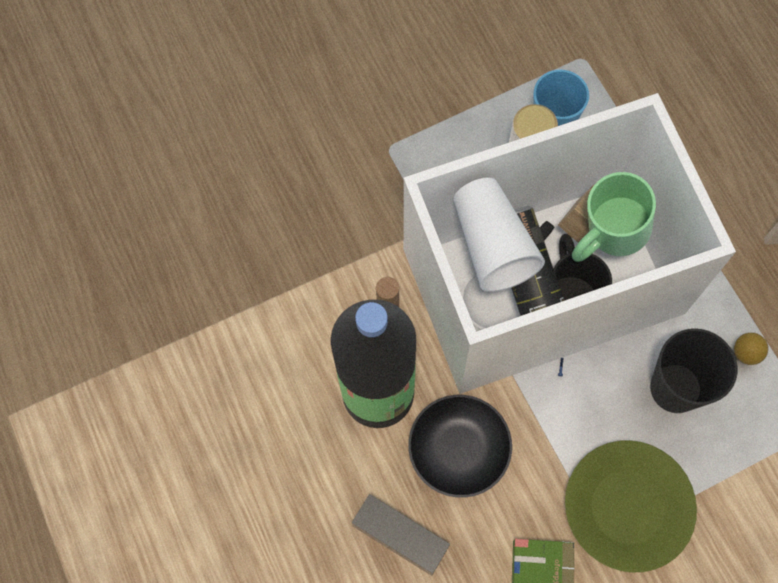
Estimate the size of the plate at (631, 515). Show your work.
Physical span ≈ 15.1 cm
Edge pixels: (631, 440), (631, 571)
Apparent span = 571 - 440 = 131 px
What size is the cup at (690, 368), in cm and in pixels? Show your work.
Physical span ≈ 9.9 cm
Edge pixels: (650, 382), (734, 354)
Apparent span = √((734 - 650)² + (382 - 354)²) = 89 px
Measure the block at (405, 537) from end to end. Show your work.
Physical span ≈ 10.8 cm
Edge pixels: (359, 509), (440, 559)
Apparent span = √((440 - 359)² + (559 - 509)²) = 95 px
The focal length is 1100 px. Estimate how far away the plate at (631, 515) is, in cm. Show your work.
Distance from the camera = focal length × physical span / apparent span = 1100 × 15.1 / 131 = 126.8 cm
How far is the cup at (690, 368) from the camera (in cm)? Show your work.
Distance from the camera = focal length × physical span / apparent span = 1100 × 9.9 / 89 = 122.4 cm
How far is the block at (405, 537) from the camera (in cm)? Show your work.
Distance from the camera = focal length × physical span / apparent span = 1100 × 10.8 / 95 = 125.1 cm
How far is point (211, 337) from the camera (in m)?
1.37
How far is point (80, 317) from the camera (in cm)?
227.8
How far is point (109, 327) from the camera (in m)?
2.27
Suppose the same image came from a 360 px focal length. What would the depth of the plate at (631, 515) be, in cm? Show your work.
Distance from the camera = focal length × physical span / apparent span = 360 × 15.1 / 131 = 41.5 cm
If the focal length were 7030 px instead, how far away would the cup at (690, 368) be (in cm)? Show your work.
Distance from the camera = focal length × physical span / apparent span = 7030 × 9.9 / 89 = 782.0 cm
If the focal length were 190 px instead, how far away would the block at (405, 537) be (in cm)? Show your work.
Distance from the camera = focal length × physical span / apparent span = 190 × 10.8 / 95 = 21.6 cm
